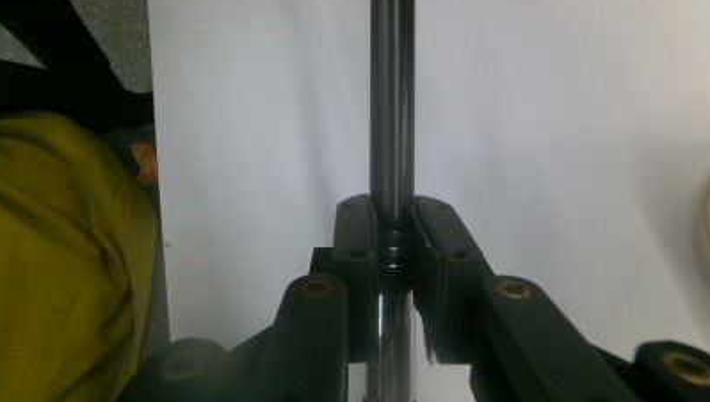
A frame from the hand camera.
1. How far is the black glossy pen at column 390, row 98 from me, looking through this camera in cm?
9.1 cm
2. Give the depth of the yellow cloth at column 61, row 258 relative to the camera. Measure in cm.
26.1 cm
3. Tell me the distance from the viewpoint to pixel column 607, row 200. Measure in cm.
20.5 cm
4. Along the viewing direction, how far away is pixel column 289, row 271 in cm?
20.2 cm
